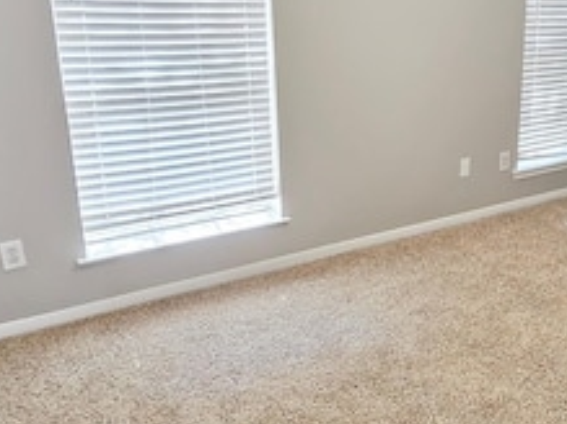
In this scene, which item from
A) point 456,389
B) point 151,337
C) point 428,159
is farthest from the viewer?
point 428,159

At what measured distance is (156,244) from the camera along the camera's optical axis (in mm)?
3348

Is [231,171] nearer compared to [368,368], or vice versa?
[368,368]

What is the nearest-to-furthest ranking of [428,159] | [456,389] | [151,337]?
[456,389]
[151,337]
[428,159]

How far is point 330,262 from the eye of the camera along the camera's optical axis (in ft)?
12.0

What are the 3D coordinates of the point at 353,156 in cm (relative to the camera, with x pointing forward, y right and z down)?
(361, 39, -30)

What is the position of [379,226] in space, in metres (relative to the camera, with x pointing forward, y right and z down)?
(3.82, 0.56, 0.08)

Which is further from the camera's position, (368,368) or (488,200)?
(488,200)

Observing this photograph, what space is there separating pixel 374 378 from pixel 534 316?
84cm

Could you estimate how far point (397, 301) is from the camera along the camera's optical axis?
3183mm

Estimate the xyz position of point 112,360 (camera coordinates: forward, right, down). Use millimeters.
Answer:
(2986, -605, 577)

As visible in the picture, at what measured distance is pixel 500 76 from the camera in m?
3.84

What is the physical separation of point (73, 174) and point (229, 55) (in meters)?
0.81

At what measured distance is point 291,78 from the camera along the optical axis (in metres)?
3.34

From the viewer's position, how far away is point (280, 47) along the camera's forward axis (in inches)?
129

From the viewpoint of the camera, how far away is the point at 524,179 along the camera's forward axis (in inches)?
164

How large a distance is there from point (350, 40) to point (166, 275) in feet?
4.69

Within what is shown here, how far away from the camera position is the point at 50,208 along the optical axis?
3.15 m

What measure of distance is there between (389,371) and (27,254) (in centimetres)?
155

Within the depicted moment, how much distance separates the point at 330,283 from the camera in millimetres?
3430

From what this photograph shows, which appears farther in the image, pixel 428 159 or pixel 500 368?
pixel 428 159

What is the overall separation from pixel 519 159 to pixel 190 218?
2081mm

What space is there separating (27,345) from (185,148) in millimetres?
999
